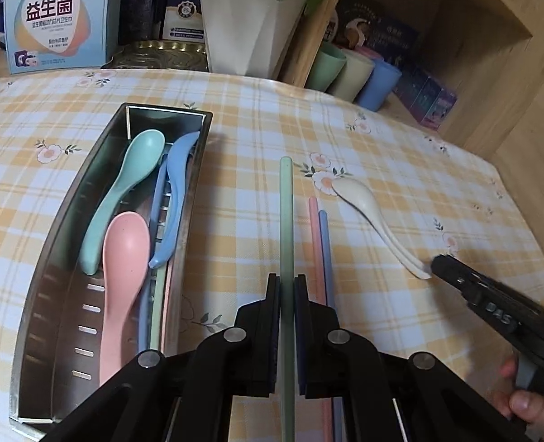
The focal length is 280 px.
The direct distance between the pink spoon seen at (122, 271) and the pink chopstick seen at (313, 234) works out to 16.1 cm.
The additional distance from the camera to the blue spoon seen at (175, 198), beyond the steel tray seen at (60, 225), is 5.6 cm.
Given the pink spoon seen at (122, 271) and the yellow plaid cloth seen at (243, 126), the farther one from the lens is the yellow plaid cloth.
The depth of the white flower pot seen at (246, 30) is 32.8 cm.
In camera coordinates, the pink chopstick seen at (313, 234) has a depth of 24.7 cm.
